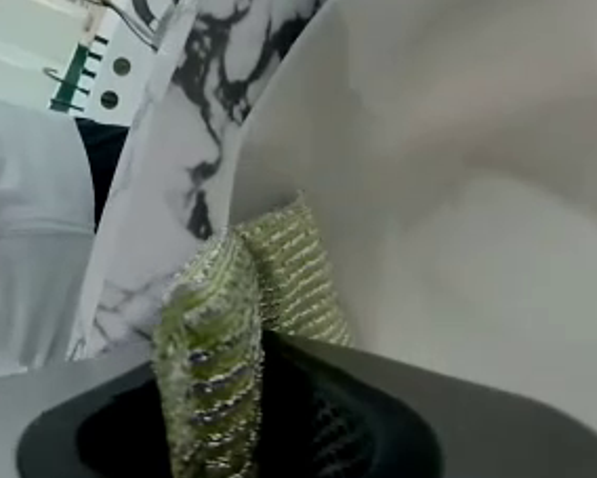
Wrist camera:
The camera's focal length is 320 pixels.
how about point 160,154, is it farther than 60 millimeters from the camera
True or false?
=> true
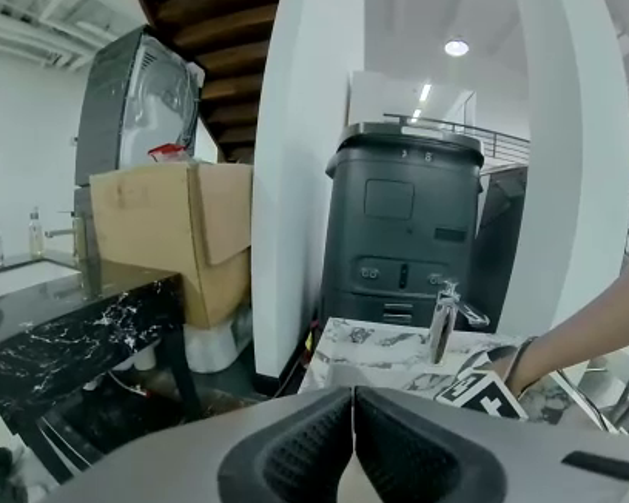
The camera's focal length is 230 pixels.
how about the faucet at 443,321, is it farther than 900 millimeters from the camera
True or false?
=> false
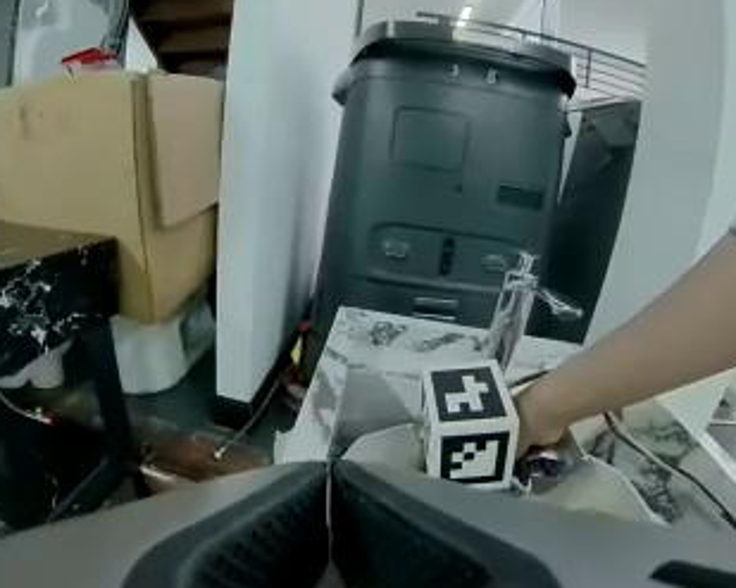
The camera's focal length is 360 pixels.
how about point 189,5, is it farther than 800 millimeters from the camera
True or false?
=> true
